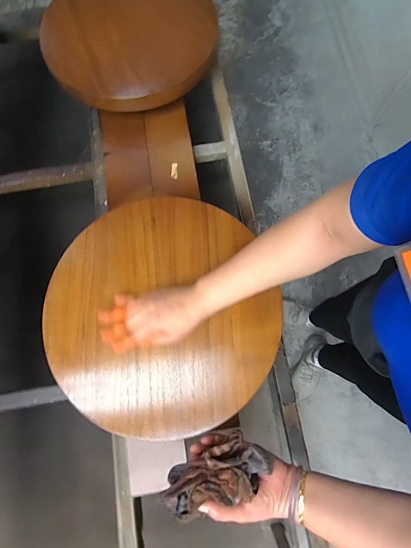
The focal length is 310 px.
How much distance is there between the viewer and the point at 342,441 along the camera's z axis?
49.66 inches

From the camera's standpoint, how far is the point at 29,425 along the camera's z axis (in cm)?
84.8

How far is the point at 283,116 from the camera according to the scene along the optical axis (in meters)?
1.577

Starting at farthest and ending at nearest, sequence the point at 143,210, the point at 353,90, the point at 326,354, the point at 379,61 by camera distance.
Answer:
the point at 353,90 → the point at 379,61 → the point at 326,354 → the point at 143,210

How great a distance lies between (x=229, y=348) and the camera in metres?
0.533

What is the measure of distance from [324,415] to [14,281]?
126.1cm

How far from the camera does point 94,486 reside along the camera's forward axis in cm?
86.9

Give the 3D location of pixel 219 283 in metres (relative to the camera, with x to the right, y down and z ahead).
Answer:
(0.021, 0.013, 0.475)

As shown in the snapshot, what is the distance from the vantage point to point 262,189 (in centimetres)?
154.0

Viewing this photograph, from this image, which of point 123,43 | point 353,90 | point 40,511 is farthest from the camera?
point 353,90

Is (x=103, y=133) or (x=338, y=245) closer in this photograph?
(x=338, y=245)

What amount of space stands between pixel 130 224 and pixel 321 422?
1.151 m

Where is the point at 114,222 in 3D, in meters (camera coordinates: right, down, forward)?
(-0.171, -0.099, 0.576)

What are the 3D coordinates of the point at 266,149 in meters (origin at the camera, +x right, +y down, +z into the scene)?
(0.319, -0.651, 1.553)

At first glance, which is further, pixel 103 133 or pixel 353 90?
pixel 353 90

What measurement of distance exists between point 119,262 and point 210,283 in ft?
0.612

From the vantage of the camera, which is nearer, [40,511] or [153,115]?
[153,115]

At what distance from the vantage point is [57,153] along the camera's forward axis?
112.5 cm

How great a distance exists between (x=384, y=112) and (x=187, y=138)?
121.6cm

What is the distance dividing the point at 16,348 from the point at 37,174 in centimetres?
58.5

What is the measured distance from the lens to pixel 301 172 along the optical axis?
1520 mm

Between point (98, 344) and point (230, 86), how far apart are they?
1.599 metres

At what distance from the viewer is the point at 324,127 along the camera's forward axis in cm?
156.3
